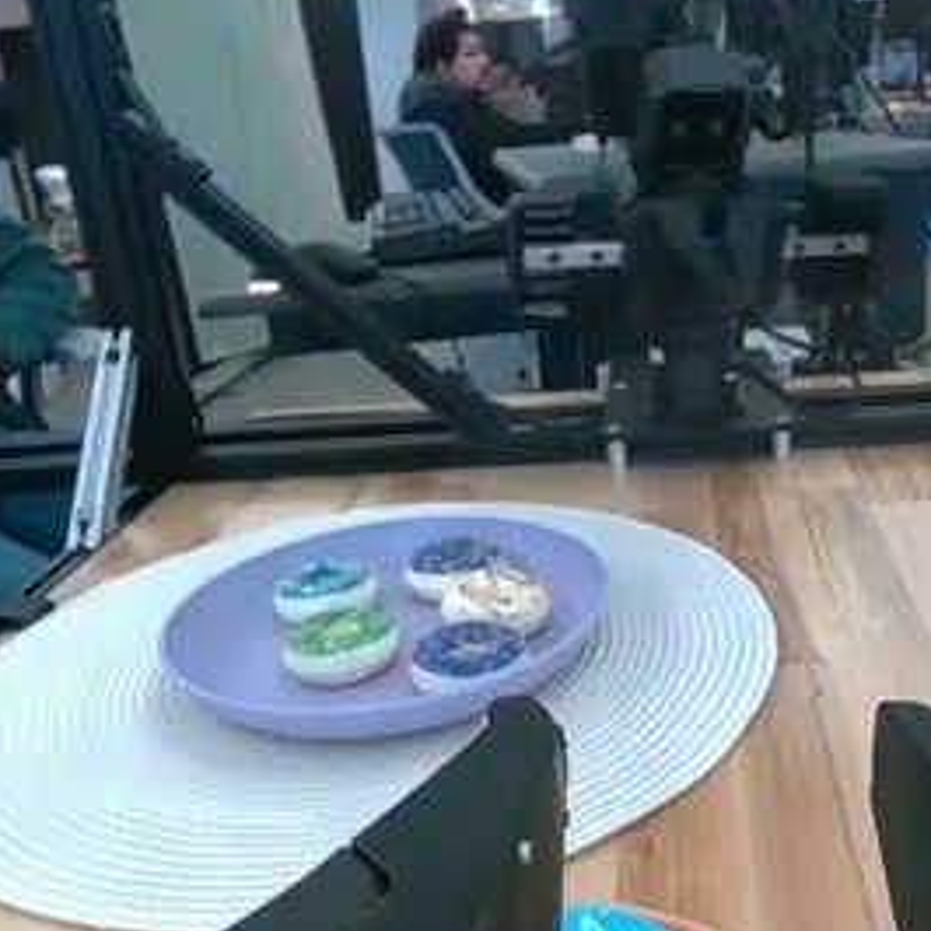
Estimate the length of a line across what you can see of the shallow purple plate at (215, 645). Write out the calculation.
Actual size ≈ 18.4 cm
Opposite edges: (166, 663), (602, 596)
Apparent size = sqrt((602 - 166)^2 + (663 - 596)^2) = 441 px
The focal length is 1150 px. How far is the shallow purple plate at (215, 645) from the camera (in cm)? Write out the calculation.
Distance = focal length * actual size / apparent size = 1150 * 18.4 / 441 = 48.0 cm
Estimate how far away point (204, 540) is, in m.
0.665
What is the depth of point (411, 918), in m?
0.066
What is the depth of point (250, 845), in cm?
38.5
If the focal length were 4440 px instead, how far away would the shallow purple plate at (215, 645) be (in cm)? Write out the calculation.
Distance = focal length * actual size / apparent size = 4440 * 18.4 / 441 = 185.3 cm
